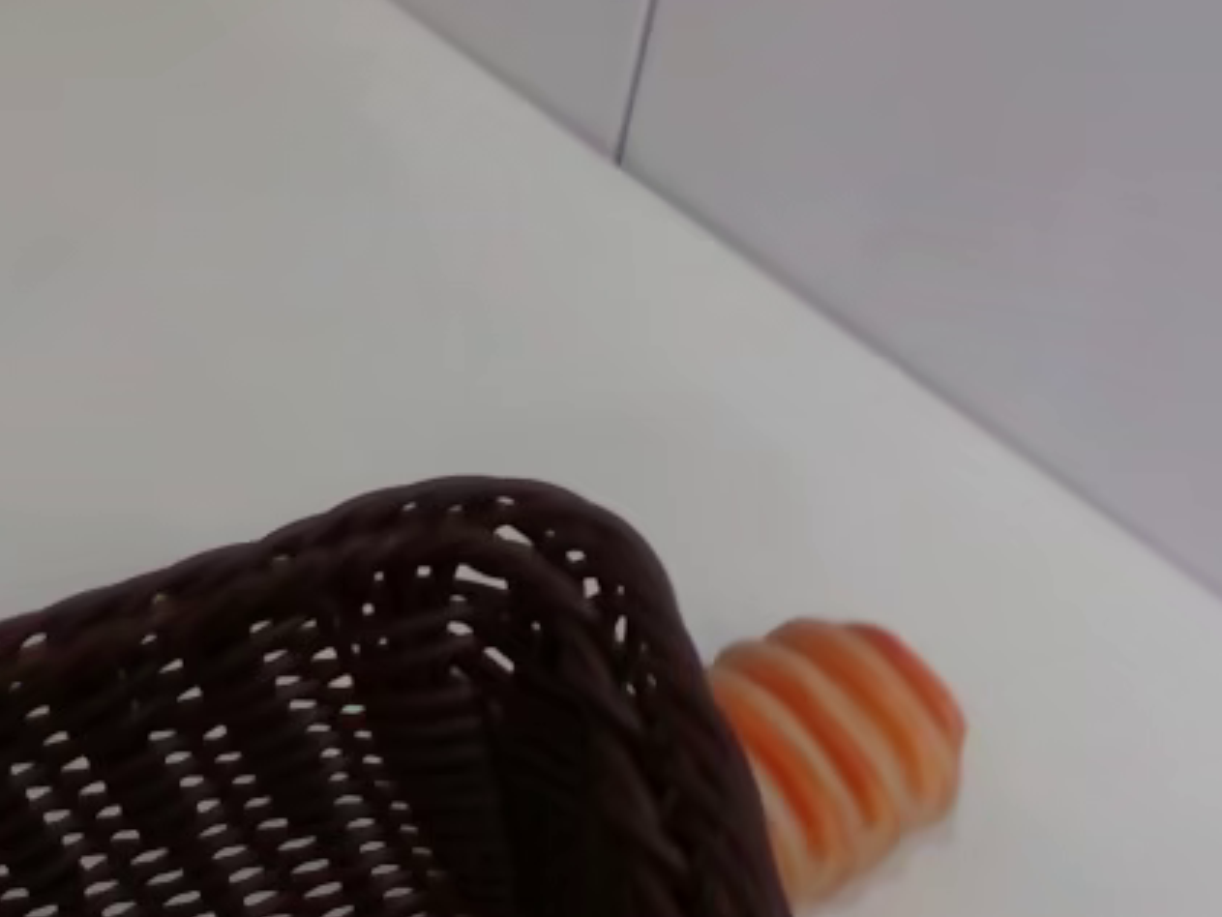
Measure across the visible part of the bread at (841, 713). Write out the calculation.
Actual size ≈ 6.0 cm
Endpoints: (807, 618), (892, 850)
Size in pixels = √((892 − 807)² + (850 − 618)²) = 247 px
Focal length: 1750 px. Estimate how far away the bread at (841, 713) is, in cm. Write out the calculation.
Depth = focal length × actual size ÷ size in pixels = 1750 × 6.0 ÷ 247 = 42.5 cm
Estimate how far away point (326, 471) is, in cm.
52.3
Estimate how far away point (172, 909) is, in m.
0.35
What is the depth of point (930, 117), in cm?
53.3
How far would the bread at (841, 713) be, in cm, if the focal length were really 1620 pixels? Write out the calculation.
Depth = focal length × actual size ÷ size in pixels = 1620 × 6.0 ÷ 247 = 39.4 cm
